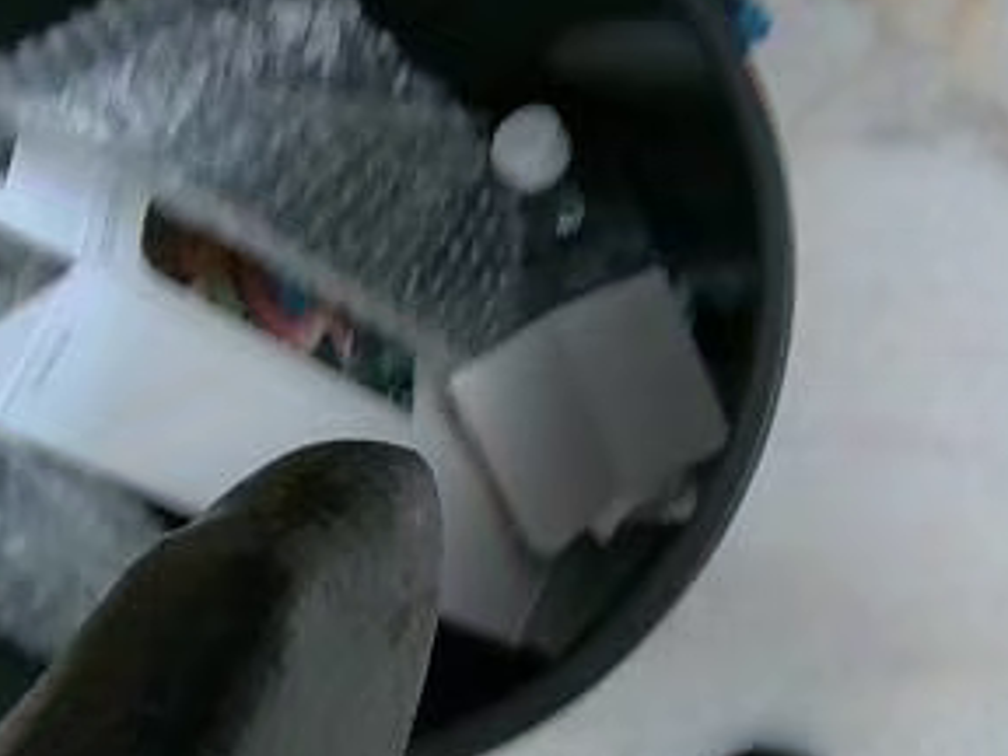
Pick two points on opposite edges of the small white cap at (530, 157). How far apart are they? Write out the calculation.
Real size ≈ 3.3 cm
Opposite edges: (530, 106), (530, 194)
Size in pixels = 194 - 106 = 88 px
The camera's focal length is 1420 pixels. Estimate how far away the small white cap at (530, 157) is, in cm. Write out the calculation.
Distance = focal length · real size / size in pixels = 1420 · 3.3 / 88 = 53.2 cm
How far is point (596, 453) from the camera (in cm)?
57.9
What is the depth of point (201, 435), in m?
0.483
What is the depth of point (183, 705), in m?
0.063
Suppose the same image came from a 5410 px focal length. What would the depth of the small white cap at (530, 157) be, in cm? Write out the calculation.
Distance = focal length · real size / size in pixels = 5410 · 3.3 / 88 = 202.9 cm
